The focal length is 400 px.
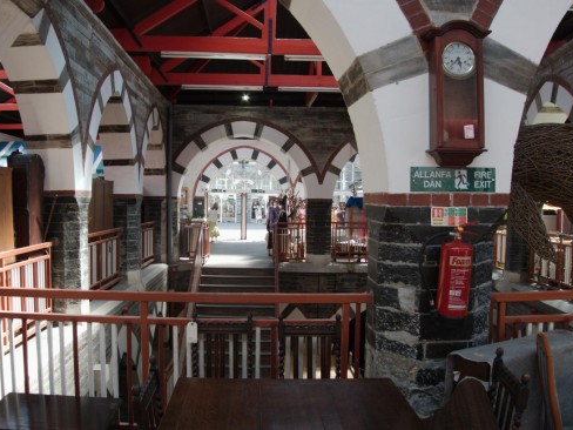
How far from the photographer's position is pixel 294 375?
8.52 feet

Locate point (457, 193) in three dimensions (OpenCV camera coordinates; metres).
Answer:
(1.08, -0.14, 2.65)

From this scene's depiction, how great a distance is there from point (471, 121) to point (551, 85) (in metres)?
5.59

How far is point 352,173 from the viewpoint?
23.5m

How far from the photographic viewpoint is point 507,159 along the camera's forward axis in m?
2.71

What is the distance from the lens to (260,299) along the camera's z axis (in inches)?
97.6

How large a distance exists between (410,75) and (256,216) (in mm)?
22348

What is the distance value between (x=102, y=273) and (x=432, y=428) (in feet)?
17.5

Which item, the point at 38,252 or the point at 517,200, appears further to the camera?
the point at 38,252

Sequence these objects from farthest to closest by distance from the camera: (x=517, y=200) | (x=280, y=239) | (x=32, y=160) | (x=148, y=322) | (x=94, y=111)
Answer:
(x=280, y=239)
(x=94, y=111)
(x=32, y=160)
(x=517, y=200)
(x=148, y=322)

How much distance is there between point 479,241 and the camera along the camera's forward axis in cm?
272

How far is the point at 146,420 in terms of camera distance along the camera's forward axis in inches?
57.5

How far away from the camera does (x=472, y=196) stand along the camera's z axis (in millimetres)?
2666

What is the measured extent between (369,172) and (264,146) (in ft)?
38.7

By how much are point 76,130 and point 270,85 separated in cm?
393

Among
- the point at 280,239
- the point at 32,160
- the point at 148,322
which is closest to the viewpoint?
the point at 148,322

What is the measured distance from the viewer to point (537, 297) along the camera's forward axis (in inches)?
105

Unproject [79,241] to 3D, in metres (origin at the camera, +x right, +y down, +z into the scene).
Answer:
(-2.41, 0.31, 4.45)

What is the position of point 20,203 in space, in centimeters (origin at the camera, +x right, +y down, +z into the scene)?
(-281, -12, 399)

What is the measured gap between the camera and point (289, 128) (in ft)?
31.6

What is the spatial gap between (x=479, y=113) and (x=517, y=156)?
68cm

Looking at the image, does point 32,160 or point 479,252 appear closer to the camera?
point 479,252

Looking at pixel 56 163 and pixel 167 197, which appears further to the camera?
pixel 167 197
